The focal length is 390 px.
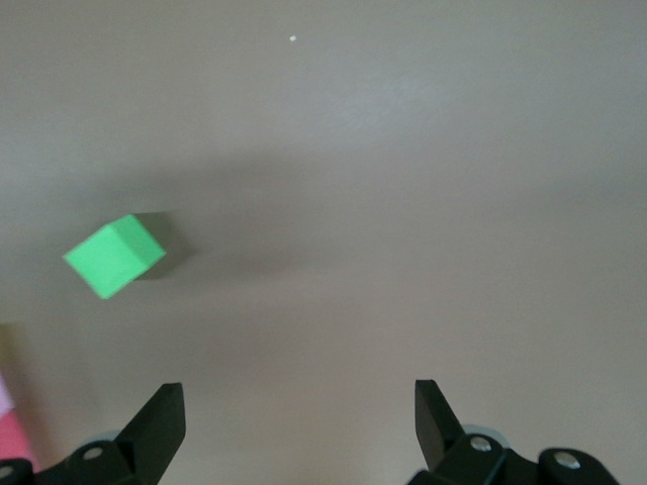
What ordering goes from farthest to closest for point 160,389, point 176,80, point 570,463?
point 176,80 > point 160,389 > point 570,463

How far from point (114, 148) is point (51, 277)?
0.588ft

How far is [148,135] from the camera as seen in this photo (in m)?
0.434

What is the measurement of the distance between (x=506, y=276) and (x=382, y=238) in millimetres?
174

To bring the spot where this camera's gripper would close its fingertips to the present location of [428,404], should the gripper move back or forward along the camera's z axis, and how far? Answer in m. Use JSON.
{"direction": "back", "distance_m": 0.035}

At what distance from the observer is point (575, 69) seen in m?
0.444

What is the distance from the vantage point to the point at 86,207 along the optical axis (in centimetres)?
45.0

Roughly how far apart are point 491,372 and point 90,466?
0.548m

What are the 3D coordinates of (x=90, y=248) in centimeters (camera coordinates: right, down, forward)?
(-24.4, 0.4, 40.3)

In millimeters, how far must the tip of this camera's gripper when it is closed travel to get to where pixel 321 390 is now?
396

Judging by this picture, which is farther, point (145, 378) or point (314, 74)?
point (145, 378)

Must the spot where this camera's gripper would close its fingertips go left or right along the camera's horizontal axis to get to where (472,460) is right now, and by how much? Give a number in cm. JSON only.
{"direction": "right", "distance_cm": 4.8}

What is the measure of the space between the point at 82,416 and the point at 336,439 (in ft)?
1.139

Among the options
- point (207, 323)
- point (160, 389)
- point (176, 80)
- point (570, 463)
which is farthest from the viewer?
point (207, 323)

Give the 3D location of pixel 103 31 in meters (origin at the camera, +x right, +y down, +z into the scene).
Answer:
(-0.232, -0.222, 0.405)

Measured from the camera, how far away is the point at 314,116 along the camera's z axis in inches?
17.32

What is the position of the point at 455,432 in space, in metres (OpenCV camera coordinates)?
(0.038, 0.055, 0.114)

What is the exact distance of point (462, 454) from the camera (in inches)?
3.92

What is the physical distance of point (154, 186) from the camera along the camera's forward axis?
0.449 metres

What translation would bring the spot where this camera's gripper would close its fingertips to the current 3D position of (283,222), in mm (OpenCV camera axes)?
(-40, -85, 306)

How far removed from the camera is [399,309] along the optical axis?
20.06 inches

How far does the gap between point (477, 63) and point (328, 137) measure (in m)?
0.187

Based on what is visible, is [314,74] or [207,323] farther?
[207,323]

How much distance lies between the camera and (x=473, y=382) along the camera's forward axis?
546 mm

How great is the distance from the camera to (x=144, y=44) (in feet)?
1.345

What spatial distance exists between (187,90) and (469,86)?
1.033 ft

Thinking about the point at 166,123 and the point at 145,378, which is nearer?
the point at 166,123
